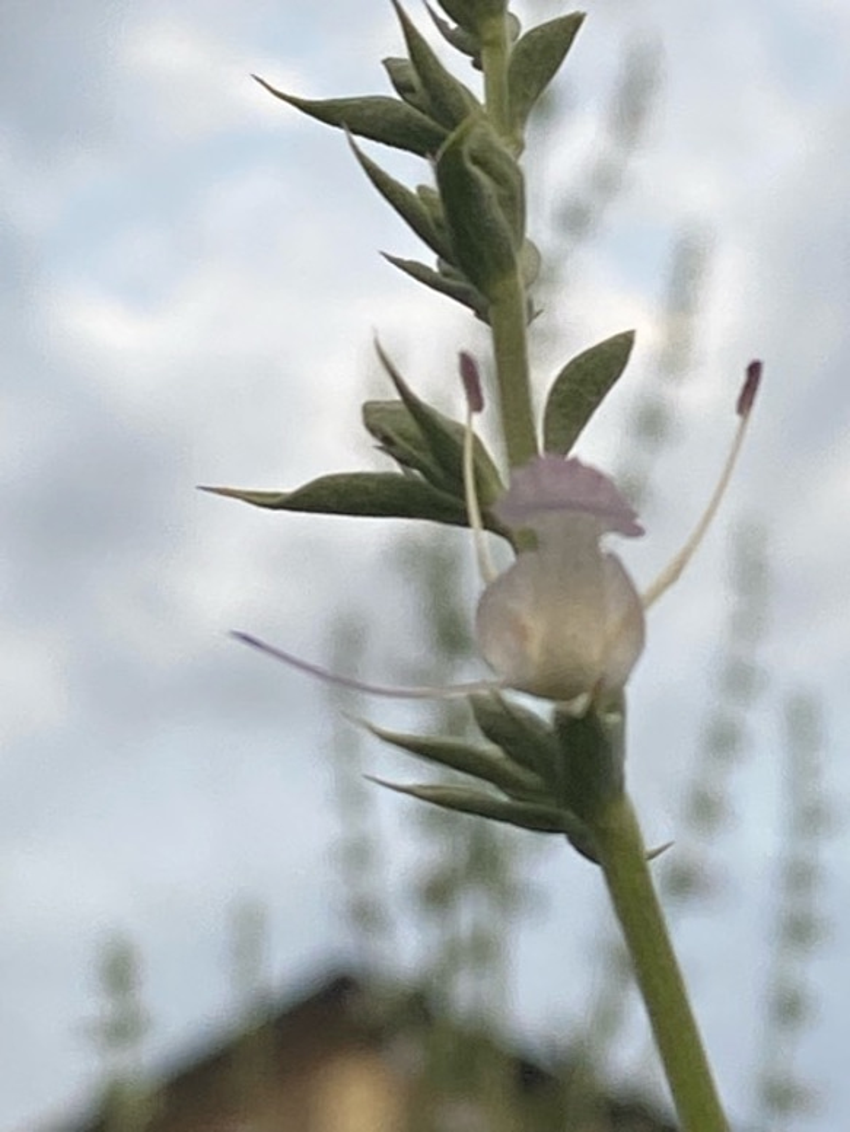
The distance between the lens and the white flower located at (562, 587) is 17.0 centimetres.
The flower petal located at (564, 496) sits 16.7 centimetres from the camera.
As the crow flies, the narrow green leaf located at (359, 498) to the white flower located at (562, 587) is 1.3 centimetres.
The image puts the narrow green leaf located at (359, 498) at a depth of 17.5 centimetres.
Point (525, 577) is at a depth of 17.0 centimetres.
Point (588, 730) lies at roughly 16.5 centimetres from the camera.
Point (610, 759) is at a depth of 16.6 centimetres.
